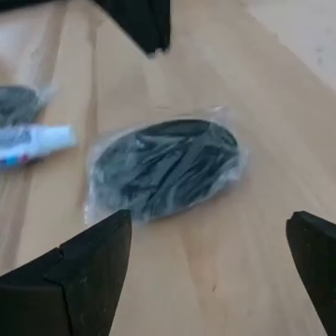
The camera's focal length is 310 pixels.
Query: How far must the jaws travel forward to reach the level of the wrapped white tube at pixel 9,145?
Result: 10.7 cm
